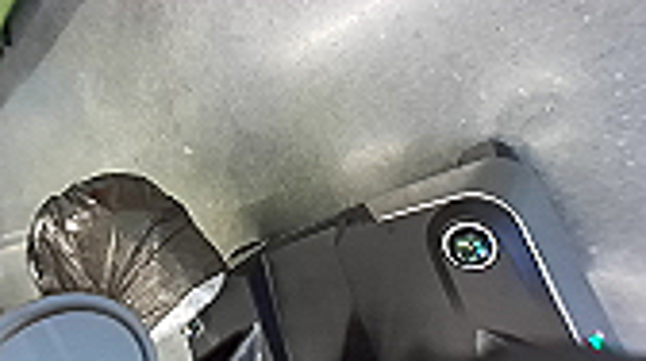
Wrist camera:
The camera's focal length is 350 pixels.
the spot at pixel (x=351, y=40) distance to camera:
0.687 m.
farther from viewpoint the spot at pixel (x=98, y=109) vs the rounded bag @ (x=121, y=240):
The spot at pixel (x=98, y=109).
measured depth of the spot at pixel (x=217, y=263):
0.625 m.
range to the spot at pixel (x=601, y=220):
0.532 m.
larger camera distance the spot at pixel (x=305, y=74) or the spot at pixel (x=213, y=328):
The spot at pixel (x=305, y=74).
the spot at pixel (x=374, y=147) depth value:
0.705 m.
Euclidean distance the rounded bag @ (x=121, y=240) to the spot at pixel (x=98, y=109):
0.858 m.
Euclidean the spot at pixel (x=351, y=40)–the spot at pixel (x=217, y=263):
0.498 m.
